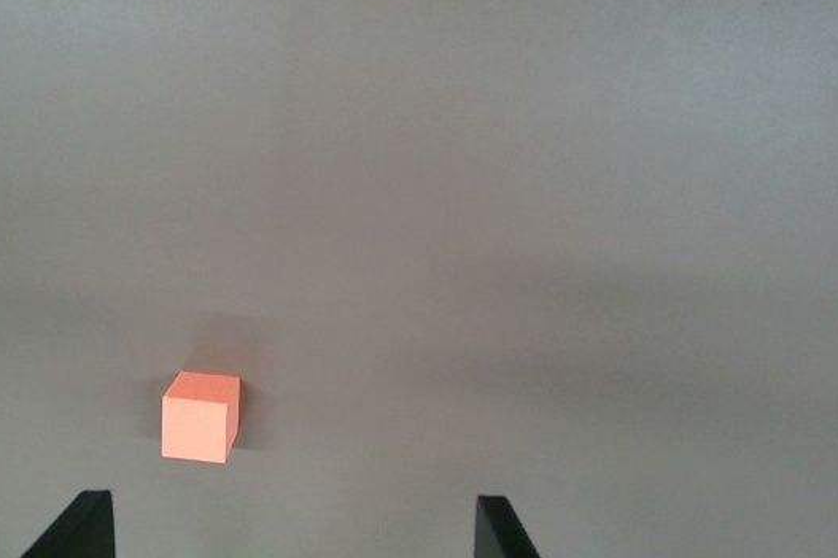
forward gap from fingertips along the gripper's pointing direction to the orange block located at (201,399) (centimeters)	40
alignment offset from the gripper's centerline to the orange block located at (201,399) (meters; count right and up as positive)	(-0.11, -0.10)
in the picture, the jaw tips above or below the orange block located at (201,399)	below
